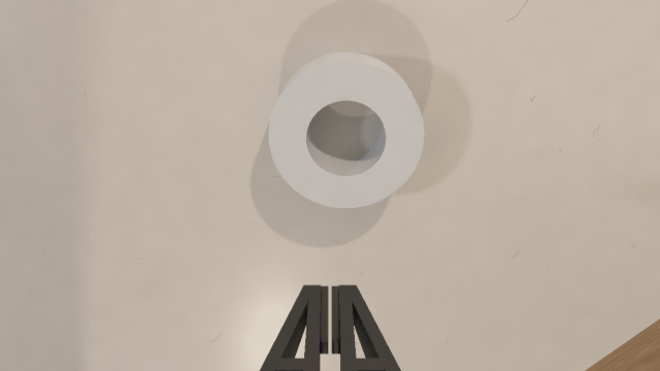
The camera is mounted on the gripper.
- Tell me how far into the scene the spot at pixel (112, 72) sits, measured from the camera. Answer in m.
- 0.198m
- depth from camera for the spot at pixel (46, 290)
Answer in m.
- 0.247m
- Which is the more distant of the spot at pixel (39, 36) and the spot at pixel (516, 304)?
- The spot at pixel (516, 304)
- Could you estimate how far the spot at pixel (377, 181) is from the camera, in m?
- 0.195m
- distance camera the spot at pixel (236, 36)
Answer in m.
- 0.190m
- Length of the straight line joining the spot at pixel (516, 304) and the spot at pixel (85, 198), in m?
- 0.222m
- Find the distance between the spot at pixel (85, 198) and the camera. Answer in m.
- 0.223m
